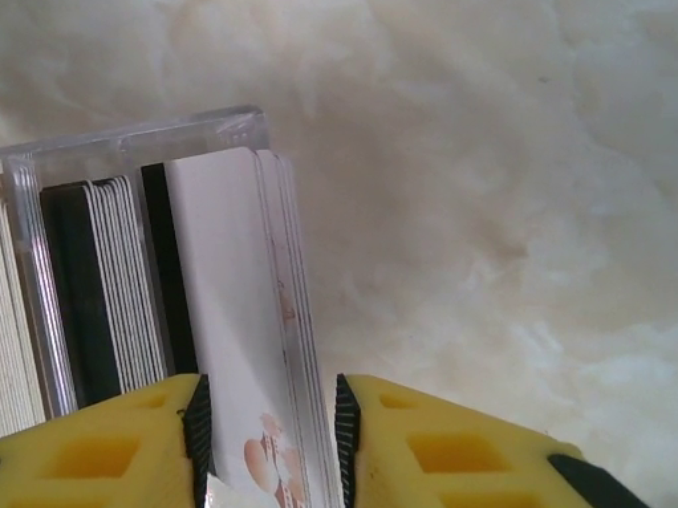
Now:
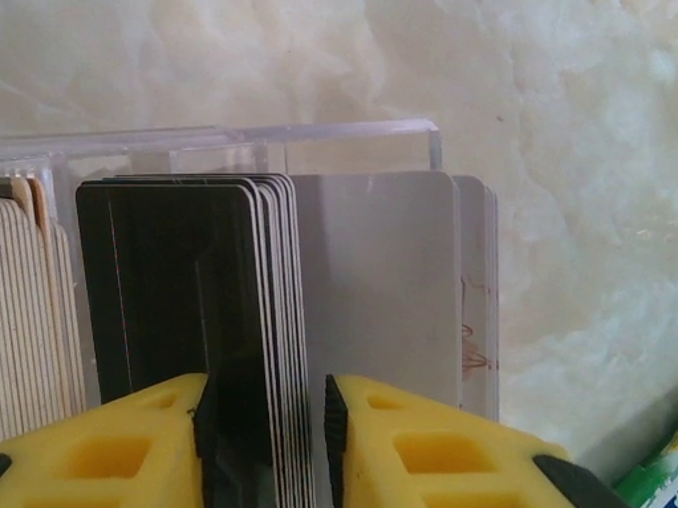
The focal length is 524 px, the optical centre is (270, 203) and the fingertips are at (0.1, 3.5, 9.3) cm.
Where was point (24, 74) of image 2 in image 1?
[83, 95]
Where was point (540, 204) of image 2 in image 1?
[616, 172]
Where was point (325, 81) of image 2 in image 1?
[326, 67]
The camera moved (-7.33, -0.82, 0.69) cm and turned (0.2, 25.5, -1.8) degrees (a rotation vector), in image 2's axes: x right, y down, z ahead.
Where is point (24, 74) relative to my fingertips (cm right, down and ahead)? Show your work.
Same point in image 1: (83, 95)
Lens distortion: small
Without the rotation = (83, 95) rotated by (-0.2, -25.5, 1.8) degrees = (-251, 49)
Parallax in x = -251 - 24 = -275 px
Pixels from centre = -251 - 270 = -521 px
Depth = (focal length * move right - pixels from centre * move ahead) / parallax = (524 * (-7.33) - (-521) * 0.69) / (-275) = (-3840.92 - (-359.49)) / (-275) = -3481.43 / (-275) = 12.7 cm
Right of the camera = (x - centre x) * depth / focal length = (24 - 270) * 12.7 / 524 = -6.0 cm
Down from the camera = (y - centre y) * depth / focal length = (74 - 203) * 12.7 / 524 = -3.1 cm
From the fingertips = (right, down, depth) - fingertips = (-6.0, -3.1, 12.7) - (0.1, 3.5, 9.3) = (-6.1, -6.6, 3.4) cm
Between the fingers? no
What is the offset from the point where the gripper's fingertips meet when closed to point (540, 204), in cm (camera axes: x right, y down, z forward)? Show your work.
Same point in image 1: (616, 172)
Lens distortion: small
Without the rotation = (616, 172) rotated by (-0.2, -25.5, 1.8) degrees = (344, 184)
Parallax in x = 344 - 540 = -196 px
Pixels from centre = 344 - 270 = 74 px
Depth = (focal length * move right - pixels from centre * move ahead) / parallax = (524 * (-7.33) - 74 * 0.69) / (-196) = (-3840.92 - 51.06) / (-196) = -3891.98 / (-196) = 19.9 cm
Right of the camera = (x - centre x) * depth / focal length = (540 - 270) * 19.9 / 524 = 10.3 cm
Down from the camera = (y - centre y) * depth / focal length = (204 - 203) * 19.9 / 524 = 0.0 cm
From the fingertips = (right, down, depth) - fingertips = (10.3, 0.0, 19.9) - (0.1, 3.5, 9.3) = (10.2, -3.5, 10.6) cm
Between the fingers? no
